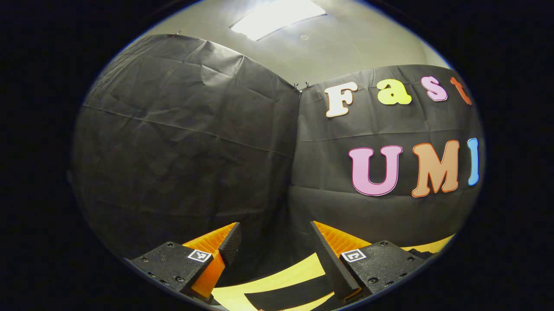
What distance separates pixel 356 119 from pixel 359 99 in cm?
17.3

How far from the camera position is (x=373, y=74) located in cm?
61.7

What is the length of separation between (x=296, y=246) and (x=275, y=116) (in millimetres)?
1027

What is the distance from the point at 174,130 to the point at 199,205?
1.181 feet

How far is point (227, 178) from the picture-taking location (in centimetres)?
57.8

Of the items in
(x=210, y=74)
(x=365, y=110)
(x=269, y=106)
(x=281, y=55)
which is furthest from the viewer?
(x=281, y=55)

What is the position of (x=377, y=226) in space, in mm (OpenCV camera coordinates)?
(509, 401, 468)

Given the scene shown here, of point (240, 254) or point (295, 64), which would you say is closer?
point (240, 254)

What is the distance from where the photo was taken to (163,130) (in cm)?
38.3

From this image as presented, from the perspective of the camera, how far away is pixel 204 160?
20.00 inches

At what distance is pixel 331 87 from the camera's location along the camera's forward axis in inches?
35.48

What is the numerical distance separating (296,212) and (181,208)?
0.690m

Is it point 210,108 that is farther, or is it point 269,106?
point 269,106

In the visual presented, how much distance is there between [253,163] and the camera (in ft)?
2.293

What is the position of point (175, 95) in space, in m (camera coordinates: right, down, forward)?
(-0.433, -0.299, 0.408)

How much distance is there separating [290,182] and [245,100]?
67.4cm

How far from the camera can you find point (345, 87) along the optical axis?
801mm

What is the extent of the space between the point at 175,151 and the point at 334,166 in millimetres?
802

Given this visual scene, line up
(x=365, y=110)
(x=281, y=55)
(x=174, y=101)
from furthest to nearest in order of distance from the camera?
(x=281, y=55), (x=365, y=110), (x=174, y=101)

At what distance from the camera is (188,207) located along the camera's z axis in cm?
43.4

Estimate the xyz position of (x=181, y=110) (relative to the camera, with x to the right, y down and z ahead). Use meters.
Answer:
(-0.393, -0.217, 0.439)

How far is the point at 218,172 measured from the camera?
1.806ft

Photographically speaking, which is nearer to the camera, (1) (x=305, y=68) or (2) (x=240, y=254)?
(2) (x=240, y=254)
